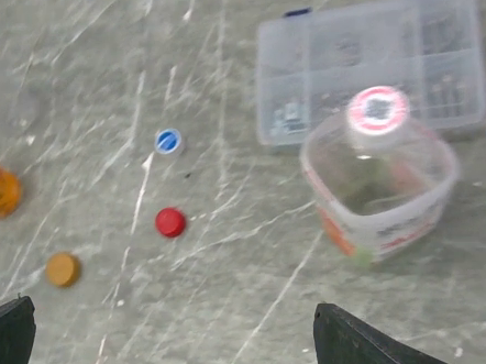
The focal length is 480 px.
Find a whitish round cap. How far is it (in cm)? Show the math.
Pixel: (377, 111)
Endpoints: (346, 117), (408, 117)
Apparent size = 408 - 346 = 62 px
True size ≈ 3.0 cm
Distance from the camera = focal length * true size / apparent size = 480 * 3.0 / 62 = 23.2 cm
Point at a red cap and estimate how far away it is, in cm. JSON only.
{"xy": [169, 219], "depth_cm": 51.7}
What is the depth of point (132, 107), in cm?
58.1
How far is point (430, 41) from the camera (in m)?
0.441
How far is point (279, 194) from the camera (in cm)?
49.4
